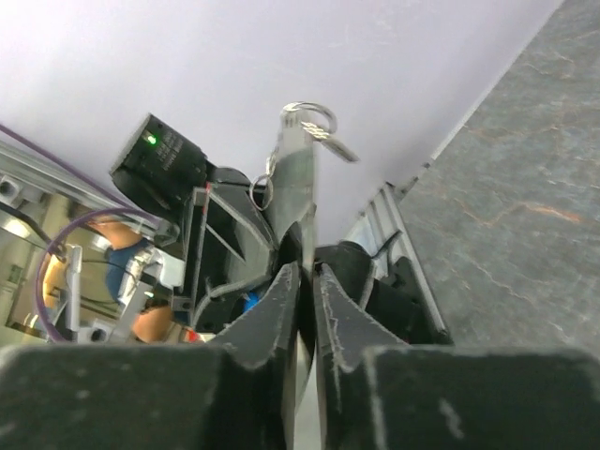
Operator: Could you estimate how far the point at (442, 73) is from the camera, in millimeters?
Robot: 636 millimeters.
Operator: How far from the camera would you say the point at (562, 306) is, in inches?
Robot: 12.7 inches.
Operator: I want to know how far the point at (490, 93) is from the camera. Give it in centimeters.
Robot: 56.7 centimeters.
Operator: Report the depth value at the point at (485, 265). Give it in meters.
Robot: 0.420 meters.
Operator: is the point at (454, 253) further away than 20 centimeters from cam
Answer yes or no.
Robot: Yes.
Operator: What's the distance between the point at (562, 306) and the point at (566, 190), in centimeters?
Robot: 11.4 centimeters.
